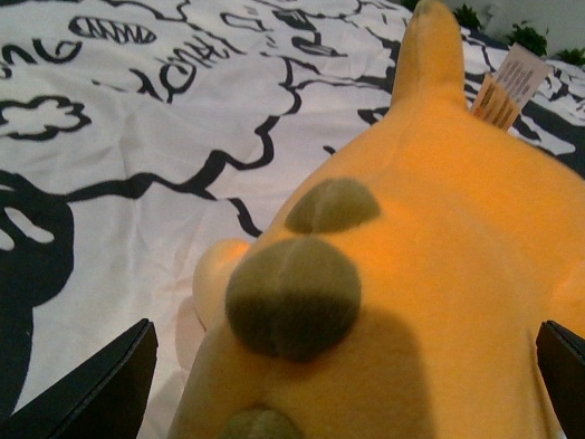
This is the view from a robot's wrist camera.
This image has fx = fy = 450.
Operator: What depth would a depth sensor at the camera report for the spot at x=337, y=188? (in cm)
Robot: Approximately 9.0 centimetres.
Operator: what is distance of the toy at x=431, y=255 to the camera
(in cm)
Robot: Approximately 8.7 centimetres.
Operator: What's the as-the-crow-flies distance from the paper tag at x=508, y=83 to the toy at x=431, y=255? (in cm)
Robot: Approximately 14.4 centimetres.
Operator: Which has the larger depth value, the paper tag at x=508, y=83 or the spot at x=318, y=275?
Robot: The paper tag at x=508, y=83.
